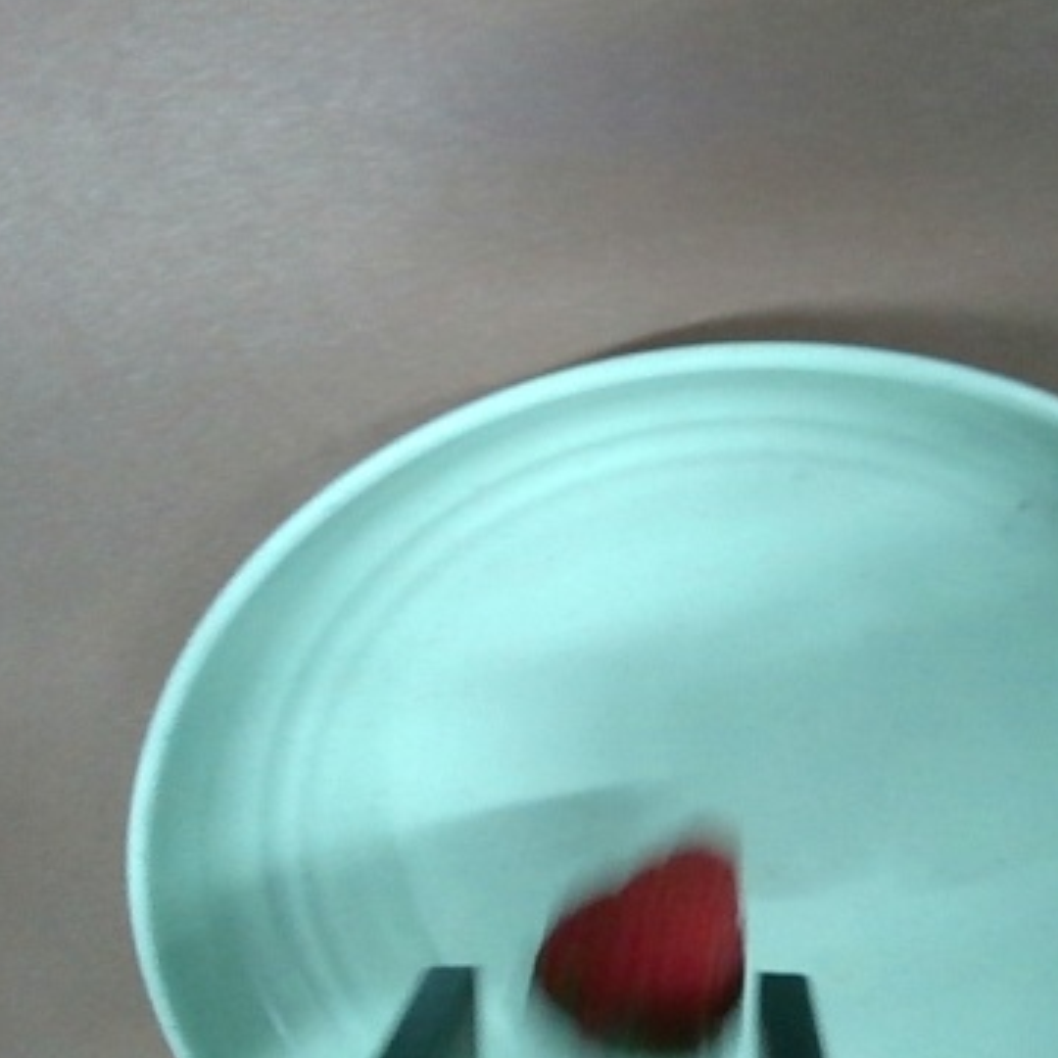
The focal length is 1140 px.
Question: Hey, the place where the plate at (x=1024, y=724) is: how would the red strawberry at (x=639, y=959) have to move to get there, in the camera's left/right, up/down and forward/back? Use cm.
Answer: Right by 6.3 cm, up by 3.2 cm, forward by 2.4 cm.

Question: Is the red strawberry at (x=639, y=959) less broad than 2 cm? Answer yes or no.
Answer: No.

